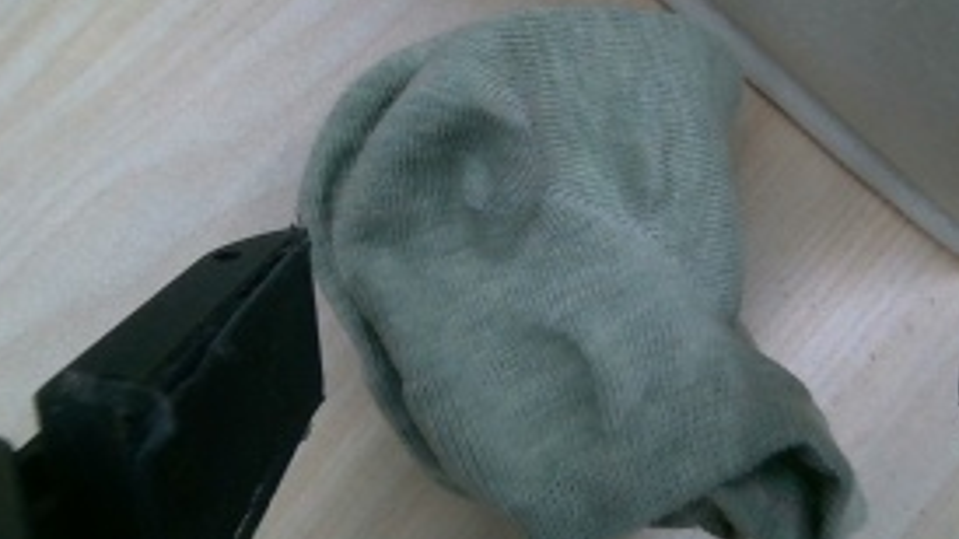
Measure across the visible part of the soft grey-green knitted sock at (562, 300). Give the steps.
Real size ≈ 7.2 cm
Edges: (485, 26), (626, 528)
Size in the image = √((626 − 485)² + (528 − 26)²) = 521 px
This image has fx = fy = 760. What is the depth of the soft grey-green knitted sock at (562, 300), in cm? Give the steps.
Depth = focal length × real size / size in the image = 760 × 7.2 / 521 = 10.5 cm
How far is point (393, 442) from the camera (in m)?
0.144
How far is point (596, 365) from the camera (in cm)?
10.6
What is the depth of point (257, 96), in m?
0.150
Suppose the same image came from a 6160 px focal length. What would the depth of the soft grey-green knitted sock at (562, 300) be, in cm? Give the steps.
Depth = focal length × real size / size in the image = 6160 × 7.2 / 521 = 85.1 cm
